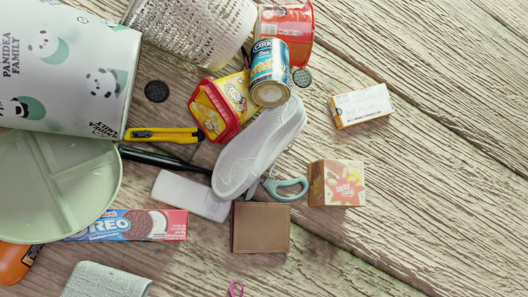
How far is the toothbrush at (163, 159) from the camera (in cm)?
71.7
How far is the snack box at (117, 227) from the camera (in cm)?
65.6
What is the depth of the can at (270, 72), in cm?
70.1
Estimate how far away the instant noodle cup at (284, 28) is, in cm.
78.7
